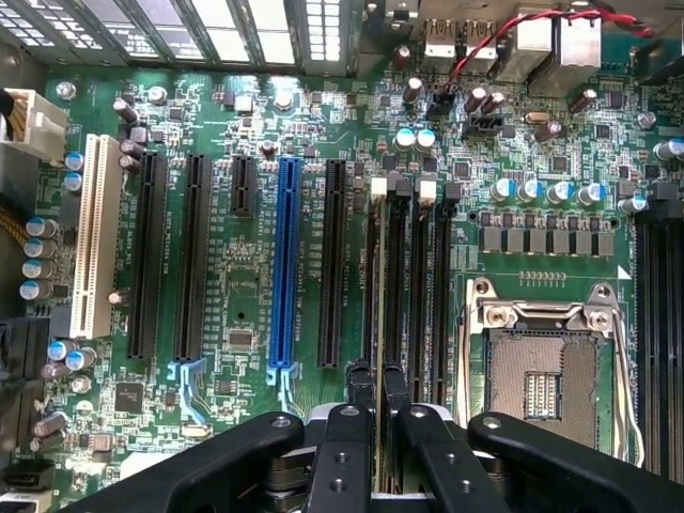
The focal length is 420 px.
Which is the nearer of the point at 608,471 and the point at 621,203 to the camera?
the point at 608,471

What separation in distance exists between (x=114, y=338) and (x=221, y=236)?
0.213 ft

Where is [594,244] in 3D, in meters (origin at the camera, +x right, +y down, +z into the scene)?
(0.113, -0.008, 0.186)

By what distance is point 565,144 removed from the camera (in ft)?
0.640

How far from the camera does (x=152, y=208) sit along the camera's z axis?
0.183 m

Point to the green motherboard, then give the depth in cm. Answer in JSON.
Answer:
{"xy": [234, 322], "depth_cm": 18.7}

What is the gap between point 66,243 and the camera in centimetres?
18.6

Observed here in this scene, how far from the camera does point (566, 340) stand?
0.613 feet

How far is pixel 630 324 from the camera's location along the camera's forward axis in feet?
0.622

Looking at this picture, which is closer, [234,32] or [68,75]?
[234,32]

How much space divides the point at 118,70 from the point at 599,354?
255 millimetres

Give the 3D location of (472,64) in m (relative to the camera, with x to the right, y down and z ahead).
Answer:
(0.059, -0.087, 0.186)

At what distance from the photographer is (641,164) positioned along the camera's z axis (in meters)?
0.195

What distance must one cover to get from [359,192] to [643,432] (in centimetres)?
16.6

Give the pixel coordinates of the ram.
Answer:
[379,322]

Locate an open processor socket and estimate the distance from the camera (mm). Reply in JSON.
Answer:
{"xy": [540, 369], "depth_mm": 186}

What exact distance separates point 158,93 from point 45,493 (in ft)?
0.594

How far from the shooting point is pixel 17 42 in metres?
0.177

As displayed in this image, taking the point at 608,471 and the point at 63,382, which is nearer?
the point at 608,471

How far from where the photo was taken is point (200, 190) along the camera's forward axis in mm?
182
